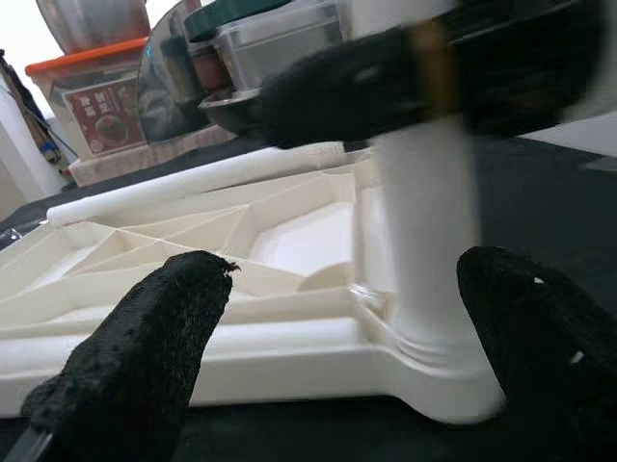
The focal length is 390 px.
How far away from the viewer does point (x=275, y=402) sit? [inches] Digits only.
7.6
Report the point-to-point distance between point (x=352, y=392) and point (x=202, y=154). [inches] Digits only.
25.7
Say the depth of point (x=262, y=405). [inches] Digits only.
7.7
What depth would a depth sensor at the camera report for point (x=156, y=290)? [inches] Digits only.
2.8
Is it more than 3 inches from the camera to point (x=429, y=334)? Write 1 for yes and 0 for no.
1
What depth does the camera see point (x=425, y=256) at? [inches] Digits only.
5.6
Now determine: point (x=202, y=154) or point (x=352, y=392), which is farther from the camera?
point (x=202, y=154)
